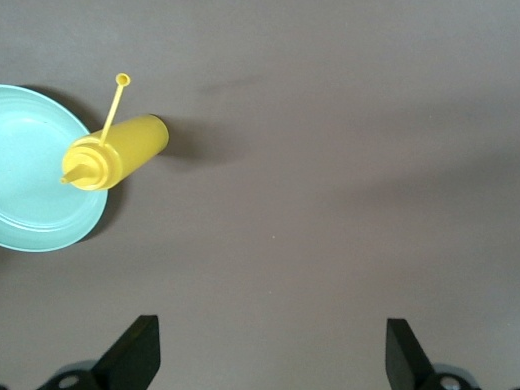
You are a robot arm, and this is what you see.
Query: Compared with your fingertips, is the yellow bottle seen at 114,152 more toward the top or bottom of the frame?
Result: Top.
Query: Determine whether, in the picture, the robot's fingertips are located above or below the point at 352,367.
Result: Above.
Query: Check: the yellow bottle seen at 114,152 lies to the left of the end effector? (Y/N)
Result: Y.
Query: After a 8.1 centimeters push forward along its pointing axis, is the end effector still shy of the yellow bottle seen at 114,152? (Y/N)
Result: Y.
